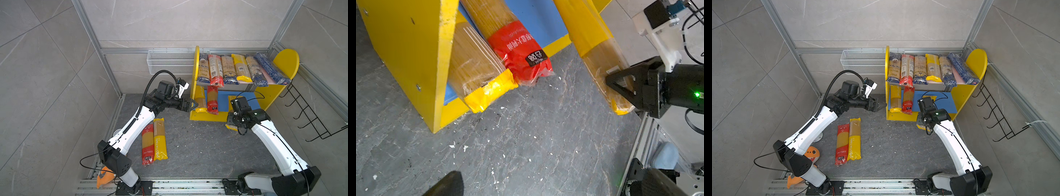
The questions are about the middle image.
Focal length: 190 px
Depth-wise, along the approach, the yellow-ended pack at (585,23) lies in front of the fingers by 296 mm.
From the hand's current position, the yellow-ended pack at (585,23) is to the right.
